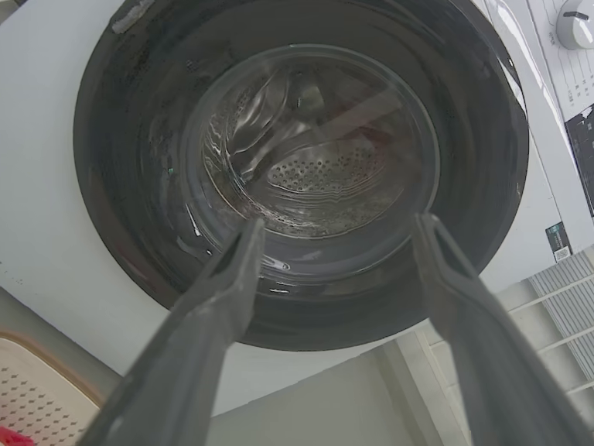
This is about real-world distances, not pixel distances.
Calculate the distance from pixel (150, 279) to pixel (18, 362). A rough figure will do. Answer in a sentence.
The actual distance between pixel (150, 279) and pixel (18, 362) is close to 16 cm.
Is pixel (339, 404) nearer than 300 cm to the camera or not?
yep
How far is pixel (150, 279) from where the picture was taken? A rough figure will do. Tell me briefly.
The distance between the lens and pixel (150, 279) is 51 cm.
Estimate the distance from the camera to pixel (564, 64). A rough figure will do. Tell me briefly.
The camera's distance to pixel (564, 64) comes out to 38 cm.
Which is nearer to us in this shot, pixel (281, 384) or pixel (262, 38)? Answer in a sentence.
Weighing pixel (281, 384) against pixel (262, 38) for camera distance, the nearer is pixel (262, 38).
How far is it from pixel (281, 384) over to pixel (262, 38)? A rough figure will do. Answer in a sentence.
The real-world distance between pixel (281, 384) and pixel (262, 38) is approximately 54 cm.
